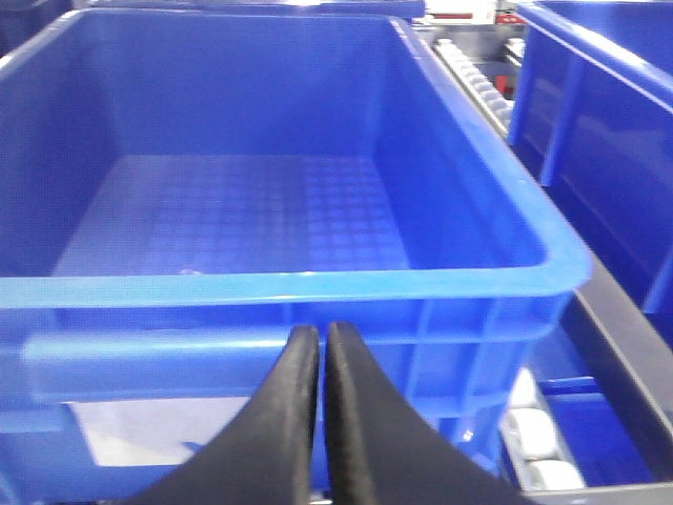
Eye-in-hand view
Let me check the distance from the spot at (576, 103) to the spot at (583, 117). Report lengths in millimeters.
18 mm.

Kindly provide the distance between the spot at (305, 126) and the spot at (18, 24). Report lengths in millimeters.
315 mm.

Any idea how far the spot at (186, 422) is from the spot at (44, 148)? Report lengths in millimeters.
287 mm.

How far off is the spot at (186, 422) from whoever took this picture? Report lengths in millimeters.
232 mm.

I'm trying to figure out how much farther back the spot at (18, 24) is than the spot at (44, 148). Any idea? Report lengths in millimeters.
127 mm.

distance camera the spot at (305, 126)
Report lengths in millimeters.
591 mm.

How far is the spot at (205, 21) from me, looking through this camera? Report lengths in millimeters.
518 mm.

